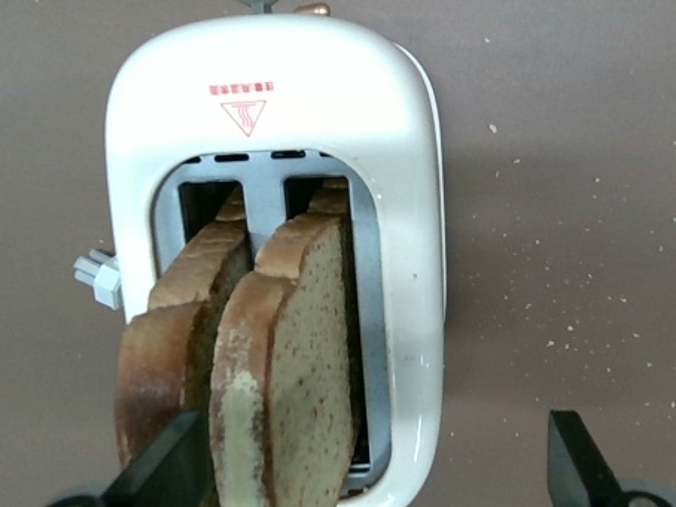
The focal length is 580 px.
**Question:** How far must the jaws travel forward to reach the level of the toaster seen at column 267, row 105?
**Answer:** Approx. 5.6 centimetres.

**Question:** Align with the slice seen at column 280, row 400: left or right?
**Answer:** I'd say left.

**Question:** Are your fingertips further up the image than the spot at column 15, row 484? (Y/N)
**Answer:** Y.

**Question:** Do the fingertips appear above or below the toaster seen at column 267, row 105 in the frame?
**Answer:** The fingertips appear below the toaster seen at column 267, row 105 in the frame.

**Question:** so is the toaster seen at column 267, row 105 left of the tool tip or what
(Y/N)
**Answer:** Y

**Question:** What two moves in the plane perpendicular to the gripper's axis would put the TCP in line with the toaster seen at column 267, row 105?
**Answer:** It's 4.4 centimetres to the left and 9.4 centimetres up in the gripper's frame.

